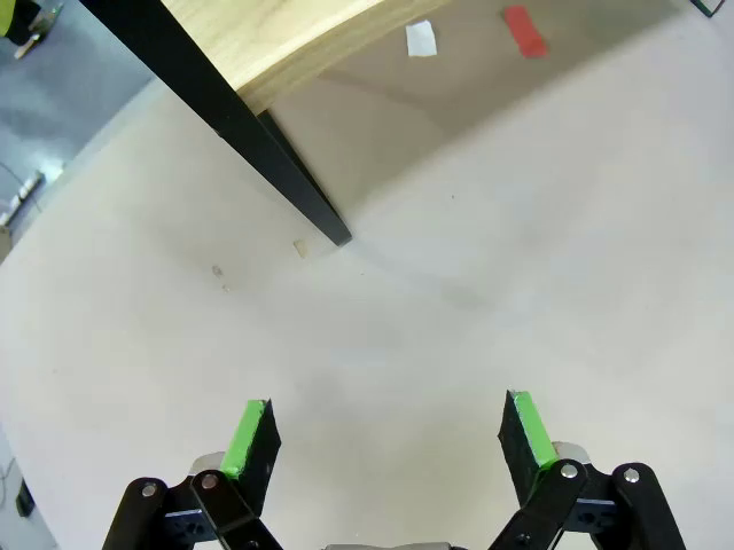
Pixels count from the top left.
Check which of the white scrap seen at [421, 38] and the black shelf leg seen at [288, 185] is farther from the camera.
The white scrap

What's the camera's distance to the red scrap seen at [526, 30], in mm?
About 257 mm

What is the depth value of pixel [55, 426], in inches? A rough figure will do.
About 11 in

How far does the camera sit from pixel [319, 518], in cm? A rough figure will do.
About 23 cm

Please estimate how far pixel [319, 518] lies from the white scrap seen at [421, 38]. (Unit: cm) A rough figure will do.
About 34 cm

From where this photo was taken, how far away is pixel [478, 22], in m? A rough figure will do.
About 0.26 m

